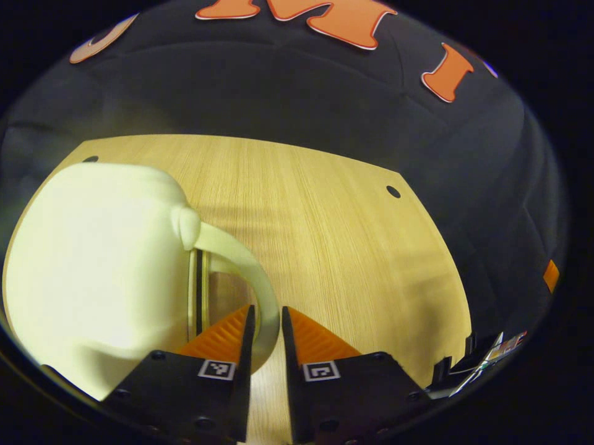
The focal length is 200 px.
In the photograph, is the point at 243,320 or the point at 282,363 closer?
the point at 243,320

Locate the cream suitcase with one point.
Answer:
[97,272]

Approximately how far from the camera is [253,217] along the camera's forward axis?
0.38 meters

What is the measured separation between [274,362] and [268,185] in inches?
15.82

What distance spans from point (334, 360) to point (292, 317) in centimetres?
6.0

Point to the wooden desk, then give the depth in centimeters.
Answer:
(332,235), 39.1 centimeters

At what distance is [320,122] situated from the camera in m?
0.47

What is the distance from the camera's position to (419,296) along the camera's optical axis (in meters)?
0.34

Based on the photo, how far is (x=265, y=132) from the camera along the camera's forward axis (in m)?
0.48

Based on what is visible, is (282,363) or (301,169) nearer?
(282,363)

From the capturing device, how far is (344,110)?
43.9cm

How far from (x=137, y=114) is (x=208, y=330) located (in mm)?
562

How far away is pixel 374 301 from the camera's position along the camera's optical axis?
1.024 ft

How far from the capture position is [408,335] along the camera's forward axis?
27.5 centimetres

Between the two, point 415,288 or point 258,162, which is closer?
point 415,288

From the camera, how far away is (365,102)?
0.41 meters

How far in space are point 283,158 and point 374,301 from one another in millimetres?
460

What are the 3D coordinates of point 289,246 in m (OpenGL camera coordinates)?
(-0.012, -0.050, -0.356)

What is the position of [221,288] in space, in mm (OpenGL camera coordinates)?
(-100, -103, -239)
